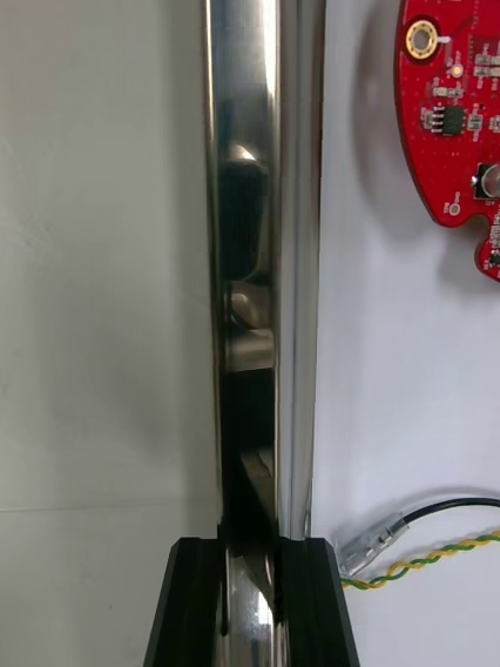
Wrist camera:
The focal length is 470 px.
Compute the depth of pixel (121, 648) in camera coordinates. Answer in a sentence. Looking through the camera, pixel (121, 648) is about 13.6 centimetres away.
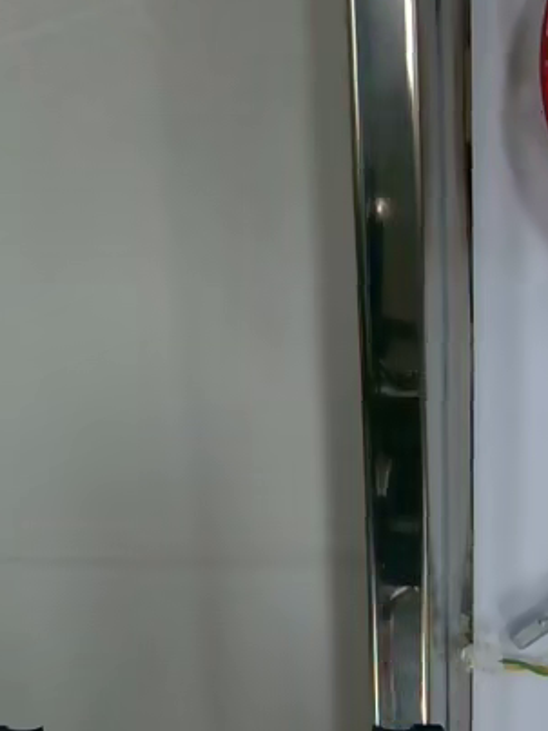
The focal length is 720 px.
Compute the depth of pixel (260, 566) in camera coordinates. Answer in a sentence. Looking through the camera, pixel (260, 566) is about 17.9 centimetres away.
